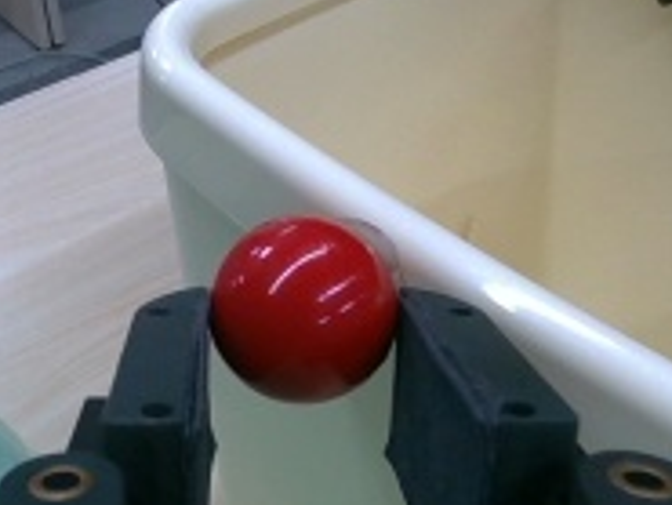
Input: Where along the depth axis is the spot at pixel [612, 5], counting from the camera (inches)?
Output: Maybe 9.3 in.
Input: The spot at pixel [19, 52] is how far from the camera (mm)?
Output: The spot at pixel [19, 52] sits about 1677 mm away.
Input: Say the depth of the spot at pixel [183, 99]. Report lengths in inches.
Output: Close to 5.7 in.
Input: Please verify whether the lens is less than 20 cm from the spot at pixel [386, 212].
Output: Yep
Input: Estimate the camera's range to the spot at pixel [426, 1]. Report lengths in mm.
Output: Approximately 213 mm.
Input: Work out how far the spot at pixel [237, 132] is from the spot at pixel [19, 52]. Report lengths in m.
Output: Somewhere around 1.735 m.
